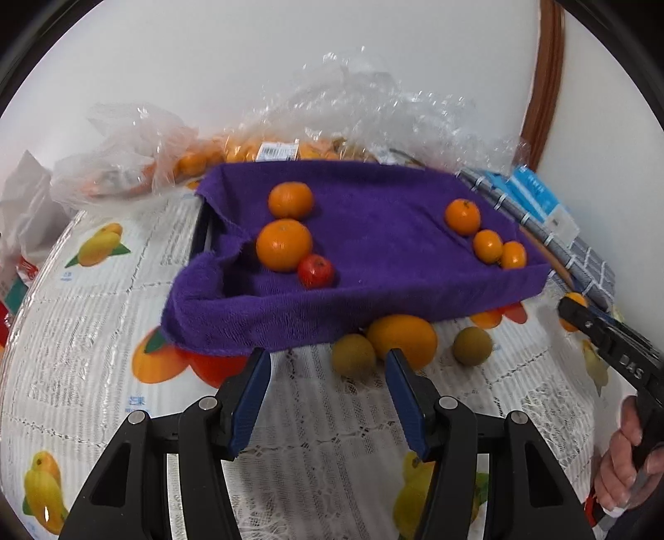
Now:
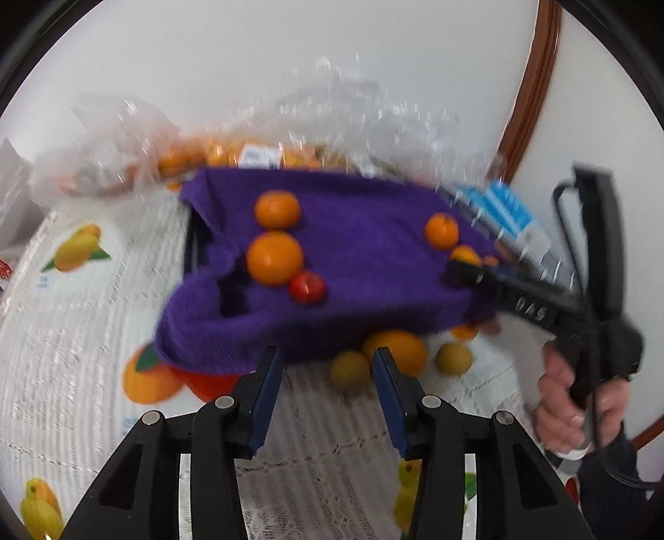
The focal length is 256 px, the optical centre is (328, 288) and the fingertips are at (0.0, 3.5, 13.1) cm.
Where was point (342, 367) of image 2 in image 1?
[346, 352]
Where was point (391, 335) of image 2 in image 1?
[400, 318]
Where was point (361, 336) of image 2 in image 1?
[369, 319]
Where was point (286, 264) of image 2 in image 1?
[294, 248]
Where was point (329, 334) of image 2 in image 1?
[331, 315]
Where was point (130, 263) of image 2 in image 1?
[148, 256]
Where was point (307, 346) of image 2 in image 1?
[312, 328]
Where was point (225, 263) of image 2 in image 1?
[233, 250]
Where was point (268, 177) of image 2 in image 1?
[282, 169]
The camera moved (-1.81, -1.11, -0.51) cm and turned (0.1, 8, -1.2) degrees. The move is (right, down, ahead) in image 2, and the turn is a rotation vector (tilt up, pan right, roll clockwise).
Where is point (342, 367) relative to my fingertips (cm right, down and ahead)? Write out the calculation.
Same point in image 1: (346, 352)
Lens distortion: small
With the camera's turn undone = (346, 352) rotated by (-0.1, -8, 1.2) degrees = (309, 352)
Parallax in x = 309 − 342 = -33 px
Pixels from centre = 309 − 328 = -19 px
Depth = (focal length × move right − pixels from centre × move ahead) / parallax = (256 × (-1.81) − (-19) × (-0.51)) / (-33) = (-463.36 − 9.69) / (-33) = -473.05 / (-33) = 14.3 cm
Right of the camera ≈ 0.8 cm
Down from the camera ≈ 4.6 cm
Offset = (right, down, depth) − fingertips = (0.8, 4.6, 14.3) − (0.0, 3.5, 13.1) = (0.8, 1.1, 1.2) cm
Between the fingers? maybe
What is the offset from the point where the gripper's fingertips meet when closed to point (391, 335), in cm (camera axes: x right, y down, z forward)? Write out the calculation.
Same point in image 1: (400, 318)
Lens distortion: small
With the camera's turn undone = (400, 318) rotated by (-0.1, -8, 1.2) degrees = (362, 319)
Parallax in x = 362 − 391 = -29 px
Pixels from centre = 362 − 328 = 34 px
Depth = (focal length × move right − pixels from centre × move ahead) / parallax = (256 × (-1.81) − 34 × (-0.51)) / (-29) = (-463.36 − (-17.34)) / (-29) = -446.02 / (-29) = 15.4 cm
Right of the camera = (x − centre x) × depth / focal length = (391 − 328) × 15.4 / 256 = 3.8 cm
Down from the camera = (y − centre y) × depth / focal length = (335 − 288) × 15.4 / 256 = 2.8 cm
Offset = (right, down, depth) − fingertips = (3.8, 2.8, 15.4) − (0.0, 3.5, 13.1) = (3.8, -0.7, 2.3) cm
Between the fingers? no
